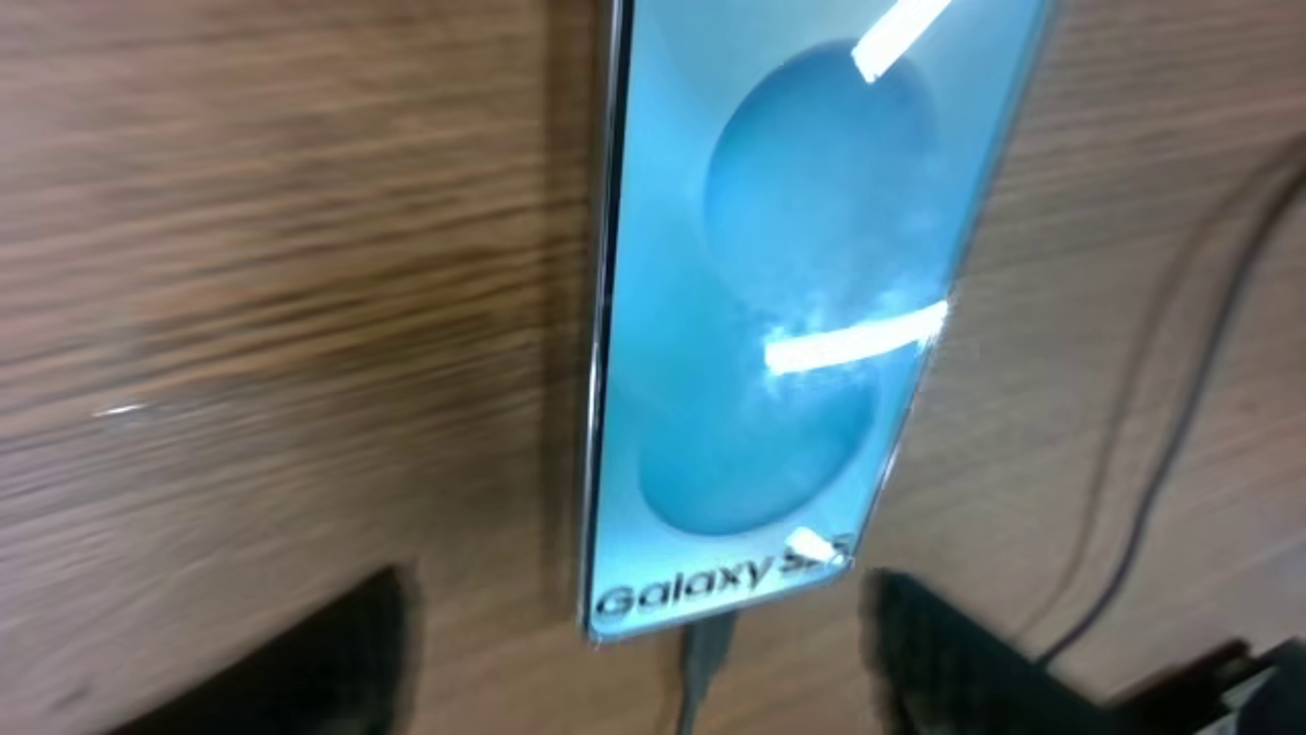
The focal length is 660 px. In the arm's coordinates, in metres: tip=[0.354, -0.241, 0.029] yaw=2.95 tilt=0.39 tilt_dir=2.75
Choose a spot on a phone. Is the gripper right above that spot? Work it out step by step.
Phone: pixel (805, 121)
Going straight down, the gripper lands at: (588, 479)
Error right in the image ≈ 0.034 m
Error up in the image ≈ 0.061 m
Image right, in the arm's axes = (cos(yaw), sin(yaw)) = (cos(2.95), sin(2.95)) = (-0.982, 0.190)
Image up, in the arm's axes = (-sin(yaw), cos(yaw)) = (-0.190, -0.982)
Move = error right · image right + error up · image up = 0.034 · (-0.982, 0.190) + 0.061 · (-0.190, -0.982) = (-0.045, -0.053) m
Goal = tip + move = (0.354, -0.241) + (-0.045, -0.053) = (0.309, -0.294) m
Distance to move = √((-0.045)² + (-0.053)²) = 0.070 m
Lined up (within 0.02 m)? 0.070 ≥ 0.02, so no
